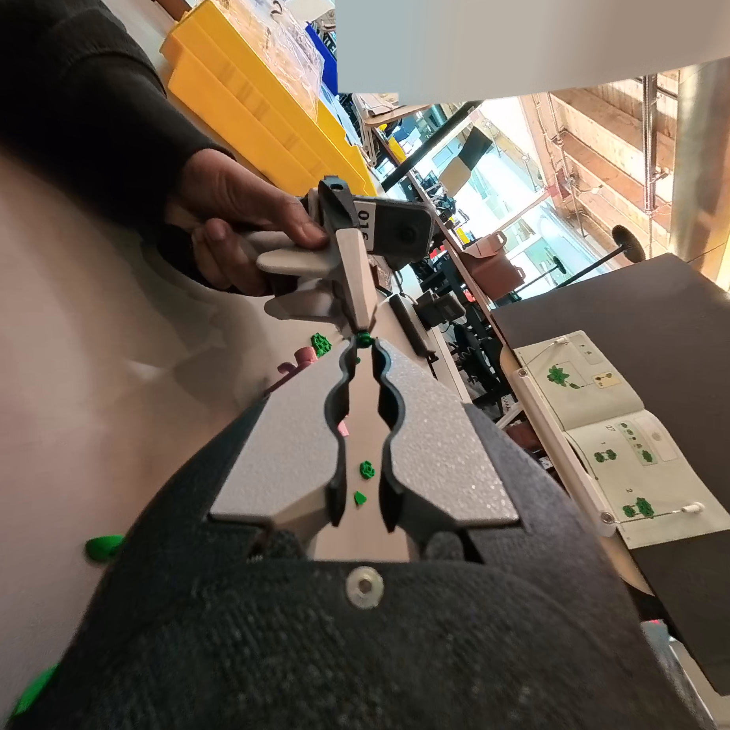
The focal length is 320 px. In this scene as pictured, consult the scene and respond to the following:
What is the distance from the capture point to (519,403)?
46.9 cm

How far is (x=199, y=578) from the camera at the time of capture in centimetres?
5.4

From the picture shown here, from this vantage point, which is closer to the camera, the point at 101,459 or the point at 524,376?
the point at 101,459

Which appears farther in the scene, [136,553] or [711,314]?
[711,314]

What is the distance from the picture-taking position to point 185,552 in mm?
58

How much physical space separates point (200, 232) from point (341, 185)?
0.093 m

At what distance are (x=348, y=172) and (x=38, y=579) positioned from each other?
1.678 ft

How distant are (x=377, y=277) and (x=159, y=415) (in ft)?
1.586

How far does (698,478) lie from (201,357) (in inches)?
19.58

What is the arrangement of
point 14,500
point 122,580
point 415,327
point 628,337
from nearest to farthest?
1. point 122,580
2. point 14,500
3. point 628,337
4. point 415,327

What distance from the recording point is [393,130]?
179.33 inches

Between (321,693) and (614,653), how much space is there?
42mm

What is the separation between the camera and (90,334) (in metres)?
0.171

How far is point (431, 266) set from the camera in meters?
2.906

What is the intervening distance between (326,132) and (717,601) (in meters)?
0.821

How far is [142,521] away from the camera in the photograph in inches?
2.46

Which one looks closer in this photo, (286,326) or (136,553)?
(136,553)

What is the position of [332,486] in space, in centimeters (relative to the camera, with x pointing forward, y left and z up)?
(7.0, 0.7, -2.7)

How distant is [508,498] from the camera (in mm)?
67

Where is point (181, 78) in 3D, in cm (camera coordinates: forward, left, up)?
(36.6, 20.9, 32.8)

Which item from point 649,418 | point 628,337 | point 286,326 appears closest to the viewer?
point 286,326

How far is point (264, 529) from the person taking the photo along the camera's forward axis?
0.062 meters

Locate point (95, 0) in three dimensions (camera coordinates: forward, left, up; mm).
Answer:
(211, 177, 239)
